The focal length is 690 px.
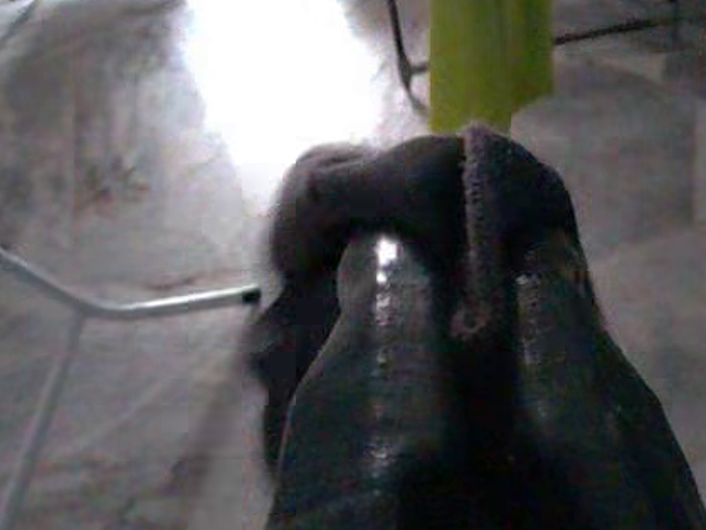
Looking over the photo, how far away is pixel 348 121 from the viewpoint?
4.135 feet

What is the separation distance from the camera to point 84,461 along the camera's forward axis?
906 millimetres

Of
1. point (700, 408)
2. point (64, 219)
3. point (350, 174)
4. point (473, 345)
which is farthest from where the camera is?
point (64, 219)

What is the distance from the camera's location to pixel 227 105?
1.37m

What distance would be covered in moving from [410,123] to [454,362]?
3.904ft

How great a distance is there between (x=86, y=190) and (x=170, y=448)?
58.5 cm

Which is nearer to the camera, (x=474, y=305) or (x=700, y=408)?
(x=474, y=305)

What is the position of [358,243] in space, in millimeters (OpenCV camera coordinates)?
(1, -3, 82)

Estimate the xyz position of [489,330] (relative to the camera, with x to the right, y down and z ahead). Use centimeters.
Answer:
(1.4, 0.6, 6.7)

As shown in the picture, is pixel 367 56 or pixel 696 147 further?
pixel 367 56

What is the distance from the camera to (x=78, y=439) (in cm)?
92.6

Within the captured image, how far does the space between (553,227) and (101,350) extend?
3.283ft

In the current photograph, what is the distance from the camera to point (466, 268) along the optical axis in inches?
2.95

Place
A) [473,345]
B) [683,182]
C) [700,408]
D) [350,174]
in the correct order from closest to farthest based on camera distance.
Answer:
[473,345], [350,174], [700,408], [683,182]

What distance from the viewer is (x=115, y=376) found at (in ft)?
3.18

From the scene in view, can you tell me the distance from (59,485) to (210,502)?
0.20 metres

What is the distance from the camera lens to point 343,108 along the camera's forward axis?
1.29 metres

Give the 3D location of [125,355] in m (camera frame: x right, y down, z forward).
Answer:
(-0.312, 0.124, 0.986)

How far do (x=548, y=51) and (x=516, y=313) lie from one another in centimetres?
96.5

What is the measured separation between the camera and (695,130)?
3.495ft

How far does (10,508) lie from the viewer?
2.677 feet

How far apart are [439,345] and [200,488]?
2.790 ft

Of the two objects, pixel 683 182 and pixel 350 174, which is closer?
pixel 350 174
